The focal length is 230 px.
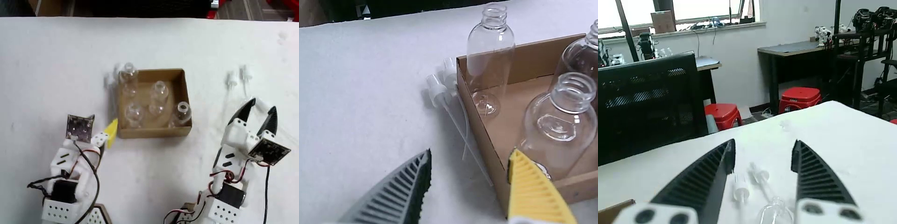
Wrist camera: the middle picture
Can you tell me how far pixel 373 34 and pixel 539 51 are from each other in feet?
0.76

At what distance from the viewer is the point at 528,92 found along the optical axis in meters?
0.26

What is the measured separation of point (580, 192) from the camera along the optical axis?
0.17 m

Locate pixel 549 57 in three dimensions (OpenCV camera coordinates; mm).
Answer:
(108, -59, 249)

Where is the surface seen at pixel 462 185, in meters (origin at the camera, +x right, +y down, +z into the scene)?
(0.013, 0.065, 0.206)

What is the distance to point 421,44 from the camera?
1.054 ft

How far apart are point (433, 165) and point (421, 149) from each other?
2.1 cm

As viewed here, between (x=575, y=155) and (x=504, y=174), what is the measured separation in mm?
47

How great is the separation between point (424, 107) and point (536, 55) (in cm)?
13.1

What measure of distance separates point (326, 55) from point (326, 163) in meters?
0.16

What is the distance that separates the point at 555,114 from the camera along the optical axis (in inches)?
5.24

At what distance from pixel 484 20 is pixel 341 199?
190 millimetres

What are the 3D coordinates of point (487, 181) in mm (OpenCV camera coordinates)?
(35, 62, 208)

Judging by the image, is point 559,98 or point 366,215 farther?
point 559,98

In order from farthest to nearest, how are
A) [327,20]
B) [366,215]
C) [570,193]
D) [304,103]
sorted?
[327,20]
[304,103]
[570,193]
[366,215]

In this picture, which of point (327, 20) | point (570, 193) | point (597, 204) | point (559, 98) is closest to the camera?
point (559, 98)

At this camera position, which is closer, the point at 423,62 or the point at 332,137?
the point at 332,137

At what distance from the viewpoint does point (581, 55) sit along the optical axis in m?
0.16

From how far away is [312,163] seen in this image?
0.717ft

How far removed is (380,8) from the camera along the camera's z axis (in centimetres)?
52.1

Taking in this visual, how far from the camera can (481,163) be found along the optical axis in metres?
0.21

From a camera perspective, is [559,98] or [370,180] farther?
[370,180]

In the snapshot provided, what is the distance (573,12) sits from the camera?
367 mm
